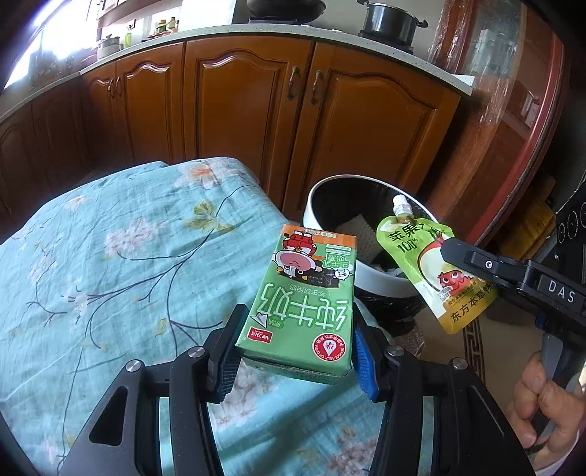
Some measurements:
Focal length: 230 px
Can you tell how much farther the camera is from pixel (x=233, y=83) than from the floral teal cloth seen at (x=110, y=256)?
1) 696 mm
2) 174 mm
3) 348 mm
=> 3)
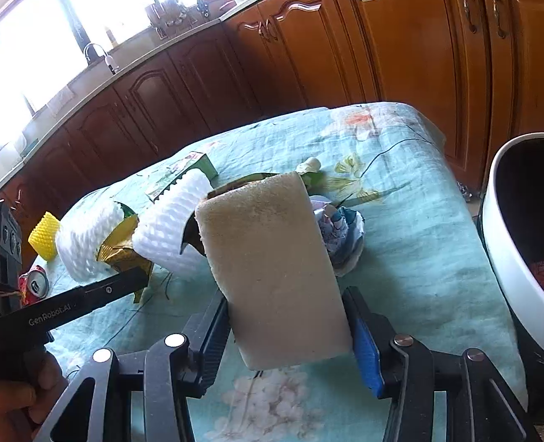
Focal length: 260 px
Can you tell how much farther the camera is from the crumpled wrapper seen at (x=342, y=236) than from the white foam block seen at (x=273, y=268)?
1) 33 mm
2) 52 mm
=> 2)
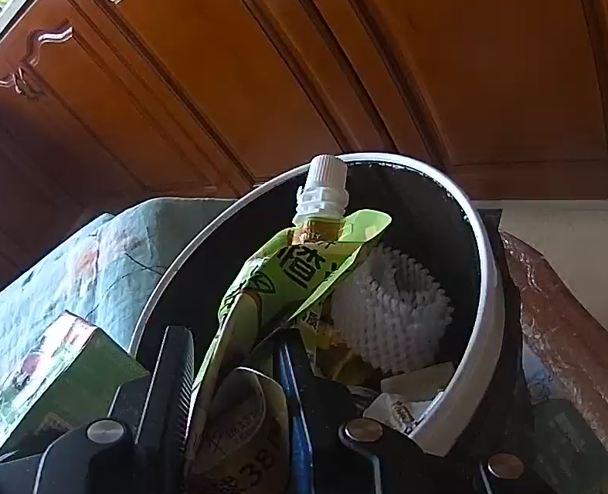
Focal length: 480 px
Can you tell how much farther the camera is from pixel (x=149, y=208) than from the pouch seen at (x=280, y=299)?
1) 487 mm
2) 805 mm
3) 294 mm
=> 3)
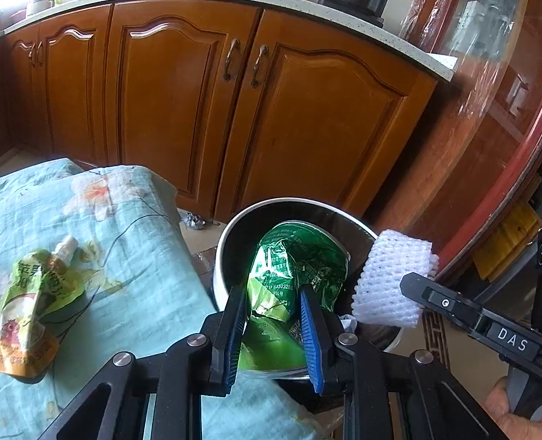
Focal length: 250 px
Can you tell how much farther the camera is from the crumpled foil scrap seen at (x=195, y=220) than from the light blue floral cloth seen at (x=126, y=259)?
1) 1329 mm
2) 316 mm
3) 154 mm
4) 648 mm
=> 4)
